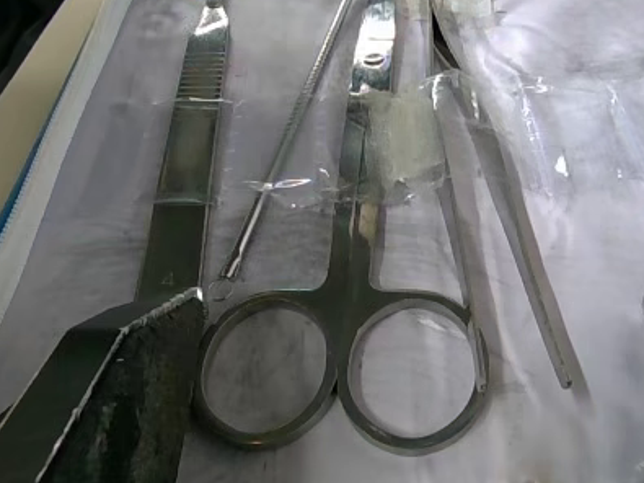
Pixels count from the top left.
Of the two, pixel (x=564, y=462) and pixel (x=401, y=159), which is closest to the camera?

Pixel (x=564, y=462)

camera to pixel (x=325, y=82) distance pls
Measure in centimeters.

About 13.9 centimeters

Does pixel (x=88, y=381) appear closer to the camera than pixel (x=225, y=172) in this picture?

Yep

What's the depth to pixel (x=566, y=234) in centimeters?

About 10.6 centimeters

